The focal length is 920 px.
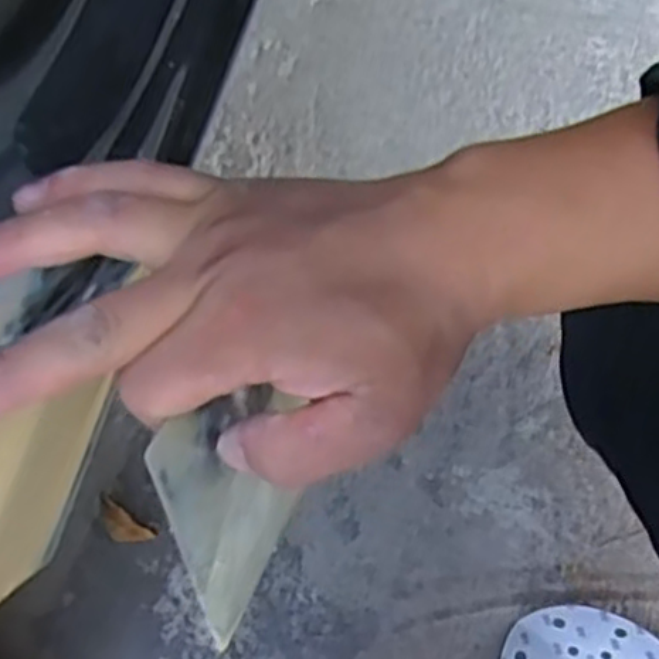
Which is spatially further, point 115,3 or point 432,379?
point 115,3

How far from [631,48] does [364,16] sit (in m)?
0.249

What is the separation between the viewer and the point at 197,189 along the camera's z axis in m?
0.323

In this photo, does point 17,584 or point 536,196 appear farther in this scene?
point 17,584

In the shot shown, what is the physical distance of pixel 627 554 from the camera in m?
0.723

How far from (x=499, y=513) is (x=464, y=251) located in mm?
480

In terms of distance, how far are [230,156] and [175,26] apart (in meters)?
0.351

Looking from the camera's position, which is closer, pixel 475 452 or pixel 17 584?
pixel 17 584

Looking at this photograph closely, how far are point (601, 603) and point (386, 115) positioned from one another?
1.516 ft

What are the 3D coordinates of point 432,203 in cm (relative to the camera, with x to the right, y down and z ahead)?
(3.5, -4.2, 30.9)

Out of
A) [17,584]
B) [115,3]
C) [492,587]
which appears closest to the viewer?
[17,584]

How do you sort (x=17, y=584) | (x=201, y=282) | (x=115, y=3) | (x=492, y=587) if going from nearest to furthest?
1. (x=201, y=282)
2. (x=17, y=584)
3. (x=115, y=3)
4. (x=492, y=587)

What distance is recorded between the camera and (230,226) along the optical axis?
0.992 feet

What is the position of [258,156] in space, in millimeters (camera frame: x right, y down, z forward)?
(-63, -155, 837)

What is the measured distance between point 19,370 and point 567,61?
696 millimetres

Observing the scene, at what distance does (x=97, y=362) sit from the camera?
11.35 inches

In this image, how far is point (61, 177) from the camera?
0.320 metres

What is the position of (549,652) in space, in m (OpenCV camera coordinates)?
(0.173, 0.254, 0.701)

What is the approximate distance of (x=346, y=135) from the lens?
2.755 ft

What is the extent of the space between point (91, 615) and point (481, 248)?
55.4cm

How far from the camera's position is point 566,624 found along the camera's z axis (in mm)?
692

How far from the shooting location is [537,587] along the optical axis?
28.15 inches

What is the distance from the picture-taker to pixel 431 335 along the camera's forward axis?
29.5 centimetres
